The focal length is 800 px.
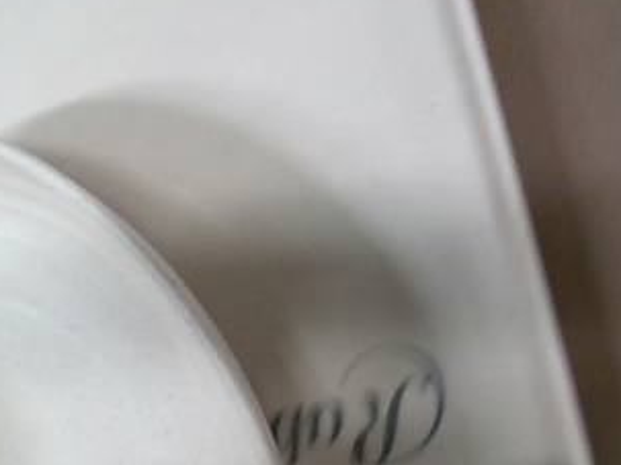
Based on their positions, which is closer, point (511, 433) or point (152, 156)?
point (511, 433)

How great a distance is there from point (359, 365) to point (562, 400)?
0.045 meters

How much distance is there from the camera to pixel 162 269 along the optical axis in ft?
0.511

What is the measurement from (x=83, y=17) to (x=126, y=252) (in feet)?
0.238

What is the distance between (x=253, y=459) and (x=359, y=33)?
0.301 ft

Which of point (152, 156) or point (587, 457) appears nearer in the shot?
point (587, 457)

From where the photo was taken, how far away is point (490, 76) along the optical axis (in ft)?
0.527

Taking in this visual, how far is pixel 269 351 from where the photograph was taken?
0.607ft

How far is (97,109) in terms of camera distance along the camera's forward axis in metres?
0.199

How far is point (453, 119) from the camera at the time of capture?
0.163 m

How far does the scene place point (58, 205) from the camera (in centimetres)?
16.0

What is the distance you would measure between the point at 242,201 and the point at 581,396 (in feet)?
0.281

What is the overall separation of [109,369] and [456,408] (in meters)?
0.076

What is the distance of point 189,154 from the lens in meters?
0.189

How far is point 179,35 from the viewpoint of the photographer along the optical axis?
188 millimetres

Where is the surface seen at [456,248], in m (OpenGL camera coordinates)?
(0.030, -0.004, -0.164)

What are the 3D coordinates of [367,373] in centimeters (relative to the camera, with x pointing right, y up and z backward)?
(1.3, -3.2, -17.5)

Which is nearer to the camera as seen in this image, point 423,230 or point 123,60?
point 423,230

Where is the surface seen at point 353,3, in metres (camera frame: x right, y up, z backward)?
(0.009, 0.047, -0.170)

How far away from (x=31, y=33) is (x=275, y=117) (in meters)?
0.072

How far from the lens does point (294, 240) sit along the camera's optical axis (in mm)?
180
